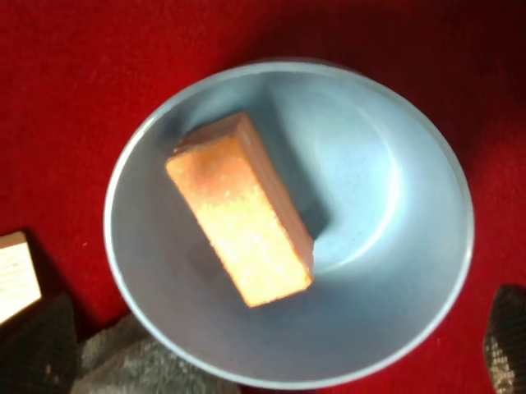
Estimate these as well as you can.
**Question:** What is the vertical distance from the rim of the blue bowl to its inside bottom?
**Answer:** 0.055 metres

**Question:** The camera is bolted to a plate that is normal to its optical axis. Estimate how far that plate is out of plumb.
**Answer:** 68°

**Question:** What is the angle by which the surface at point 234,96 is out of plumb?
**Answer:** 50°

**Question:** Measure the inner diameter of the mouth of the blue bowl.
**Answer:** 0.111 metres

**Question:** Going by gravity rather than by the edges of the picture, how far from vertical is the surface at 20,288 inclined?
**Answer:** 80°

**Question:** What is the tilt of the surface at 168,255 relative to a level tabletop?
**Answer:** 79°

